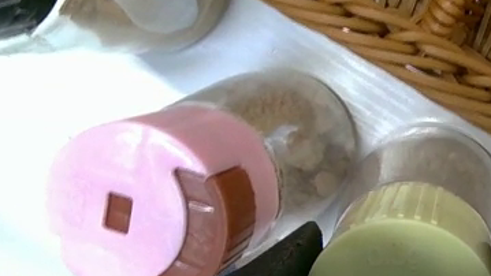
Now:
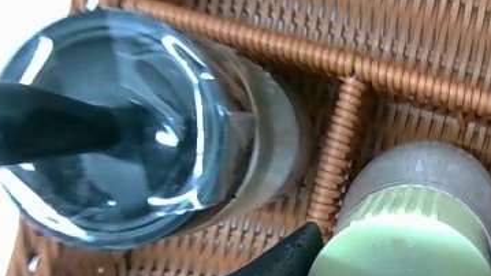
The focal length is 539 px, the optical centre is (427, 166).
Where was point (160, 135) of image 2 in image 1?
out of view
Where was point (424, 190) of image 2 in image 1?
moved
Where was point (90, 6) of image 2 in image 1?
out of view
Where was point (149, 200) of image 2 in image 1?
out of view
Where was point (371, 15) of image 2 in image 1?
out of view
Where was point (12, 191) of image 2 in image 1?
out of view
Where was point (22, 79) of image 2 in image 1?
out of view
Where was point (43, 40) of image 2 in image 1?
out of view
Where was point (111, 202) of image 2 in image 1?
out of view
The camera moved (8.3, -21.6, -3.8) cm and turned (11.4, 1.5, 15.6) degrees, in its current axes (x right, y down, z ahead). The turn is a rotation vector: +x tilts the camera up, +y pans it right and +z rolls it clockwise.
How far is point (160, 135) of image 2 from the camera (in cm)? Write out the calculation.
Same point in image 1: out of view, so can't triangulate
Depth by eye ≈ 13.2 cm
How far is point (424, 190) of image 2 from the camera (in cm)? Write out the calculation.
Same point in image 1: it moved, so can't triangulate
Depth by eye ≈ 12.7 cm
